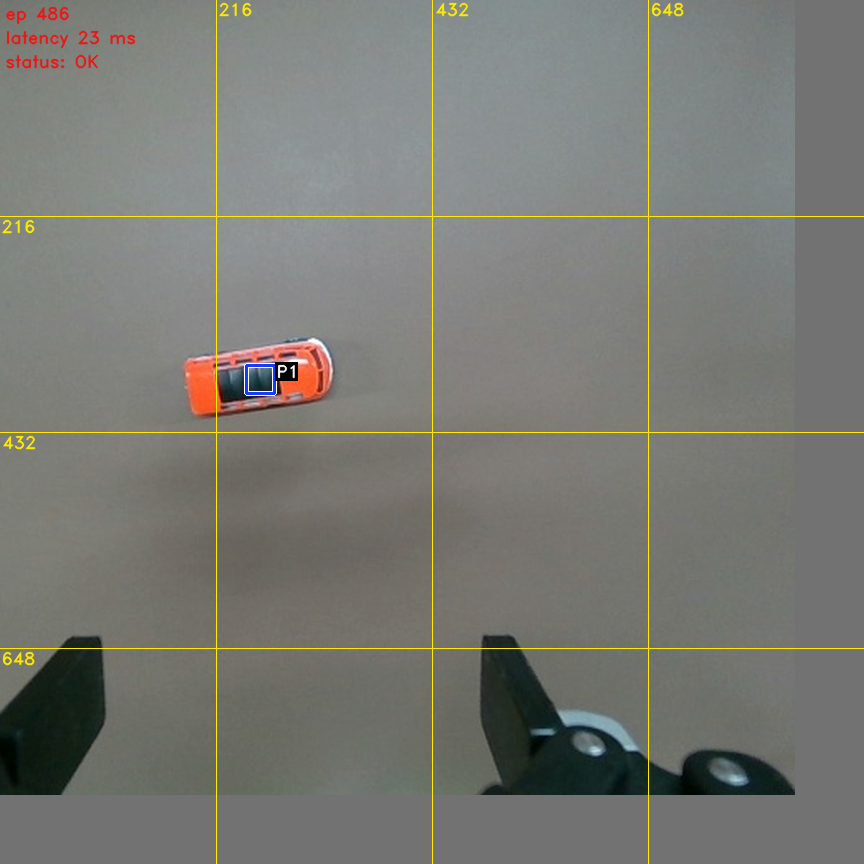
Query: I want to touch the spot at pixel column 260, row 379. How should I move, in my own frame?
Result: Left: 5.1 cm; up: 5.0 cm; forward: 36.6 cm
